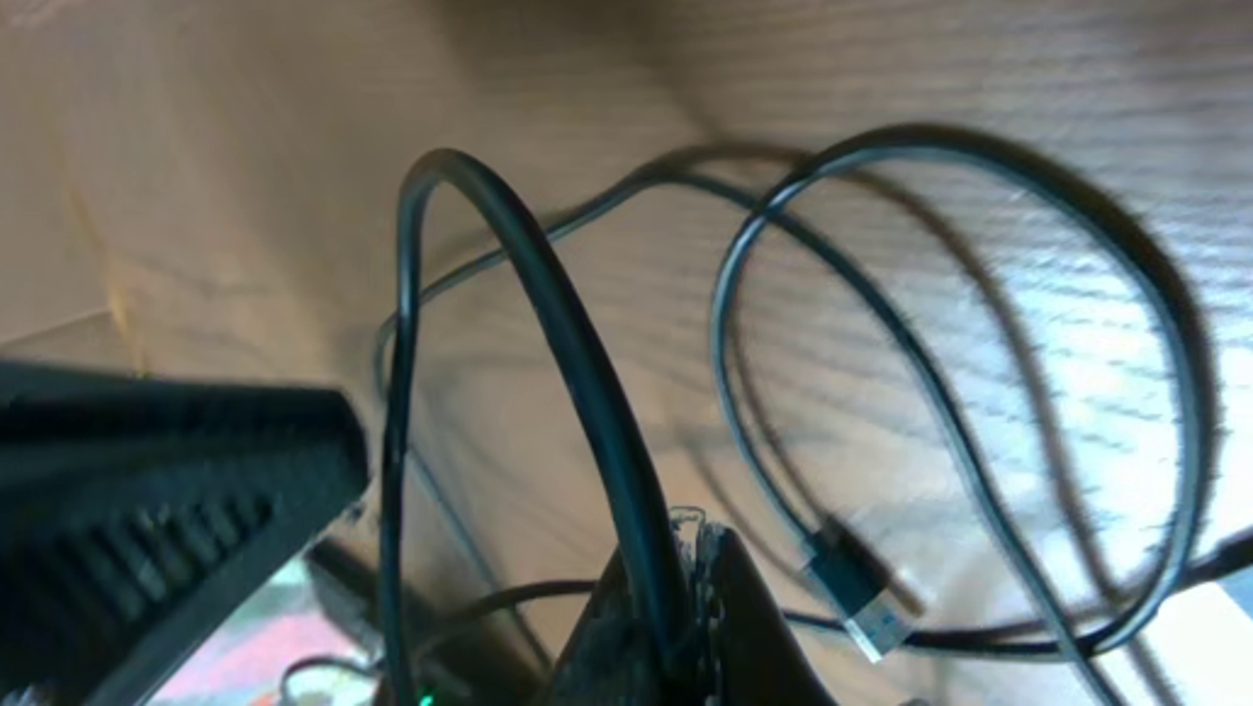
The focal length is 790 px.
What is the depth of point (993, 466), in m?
0.175
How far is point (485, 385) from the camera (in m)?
0.323
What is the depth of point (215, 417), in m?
0.145
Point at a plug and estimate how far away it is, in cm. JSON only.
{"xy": [879, 609], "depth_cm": 21.2}
